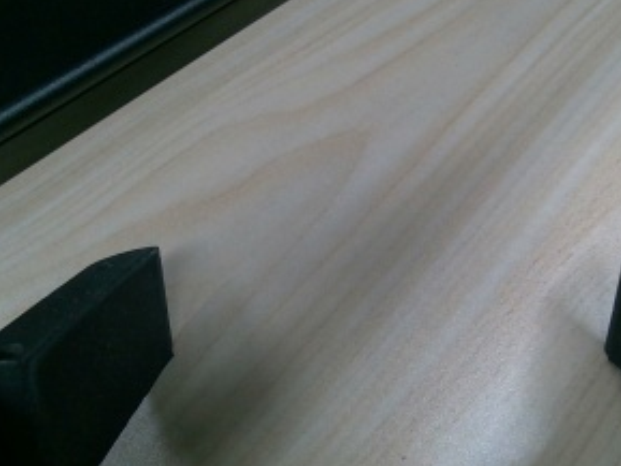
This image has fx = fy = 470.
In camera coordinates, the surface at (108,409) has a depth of 3.1 in.
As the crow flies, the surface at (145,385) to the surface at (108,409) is 0.4 in.
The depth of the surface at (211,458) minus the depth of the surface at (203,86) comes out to -2.4 in.
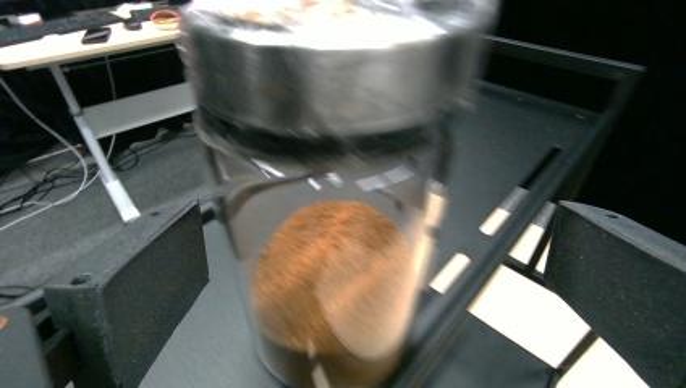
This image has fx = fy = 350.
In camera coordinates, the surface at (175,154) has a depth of 75.5 in.
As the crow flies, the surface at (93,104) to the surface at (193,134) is 22.0 in.
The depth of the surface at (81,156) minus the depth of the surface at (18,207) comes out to 10.1 in.
